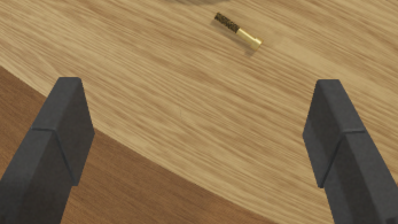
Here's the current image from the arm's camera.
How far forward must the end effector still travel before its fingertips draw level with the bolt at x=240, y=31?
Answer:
Approx. 6.9 in.
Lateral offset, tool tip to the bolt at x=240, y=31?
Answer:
Right 1.4 in.
